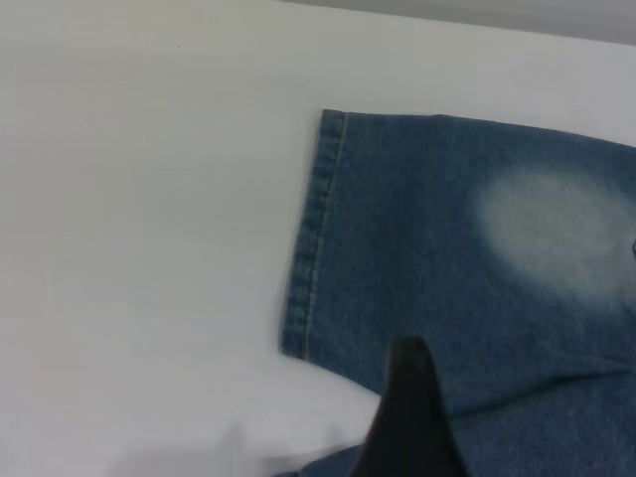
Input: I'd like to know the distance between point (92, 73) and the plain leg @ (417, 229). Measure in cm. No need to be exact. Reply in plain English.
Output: Straight-line distance, point (92, 73) to the plain leg @ (417, 229): 26 cm.
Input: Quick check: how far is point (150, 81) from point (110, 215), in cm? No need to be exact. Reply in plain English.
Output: In the real scene, point (150, 81) and point (110, 215) are separated by 11 cm, point to point.
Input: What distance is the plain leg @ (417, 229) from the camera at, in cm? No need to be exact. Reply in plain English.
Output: Measured from the camera, the plain leg @ (417, 229) is 43 cm away.
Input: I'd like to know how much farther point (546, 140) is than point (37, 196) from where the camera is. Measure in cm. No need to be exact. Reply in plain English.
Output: Along the depth axis, point (546, 140) lies beyond point (37, 196) by 8 cm.
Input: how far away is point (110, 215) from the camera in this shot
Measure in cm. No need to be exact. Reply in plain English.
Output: In camera coordinates, point (110, 215) has a depth of 40 cm.
